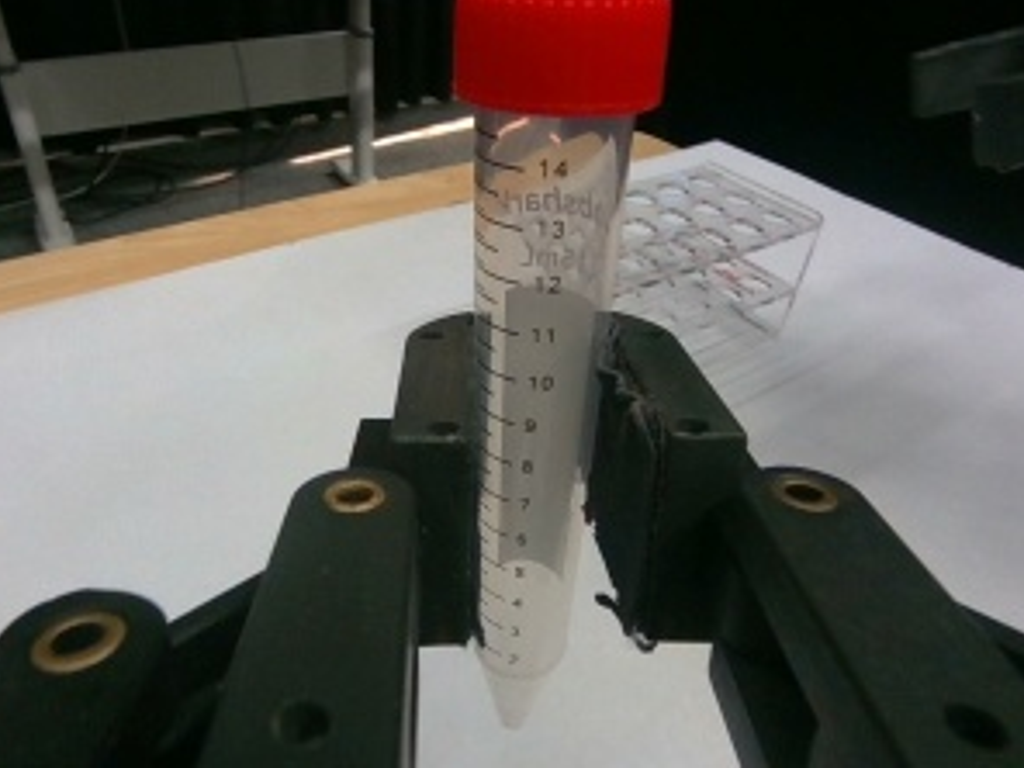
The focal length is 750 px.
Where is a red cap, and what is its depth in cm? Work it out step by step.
Position in the image: (558, 36)
Endpoints: (454, 46), (665, 46)
Size in pixels = 665 - 454 = 211 px
Actual size ≈ 2.0 cm
Distance = focal length * actual size / size in pixels = 750 * 2.0 / 211 = 7.1 cm
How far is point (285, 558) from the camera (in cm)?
6.1
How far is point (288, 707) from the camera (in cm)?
4.8
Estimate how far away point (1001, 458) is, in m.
0.343
